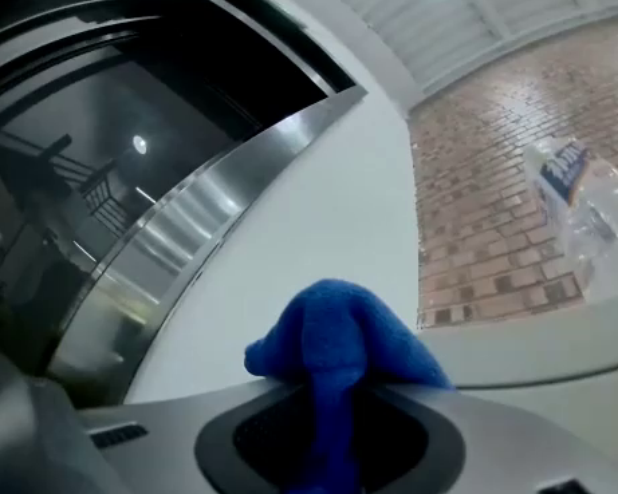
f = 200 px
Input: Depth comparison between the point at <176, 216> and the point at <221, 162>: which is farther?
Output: point at <221, 162>
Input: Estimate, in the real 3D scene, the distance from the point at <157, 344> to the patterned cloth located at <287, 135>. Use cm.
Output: not in this picture
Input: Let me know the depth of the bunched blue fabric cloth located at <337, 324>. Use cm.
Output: 8.5
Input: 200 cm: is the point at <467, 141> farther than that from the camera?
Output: no
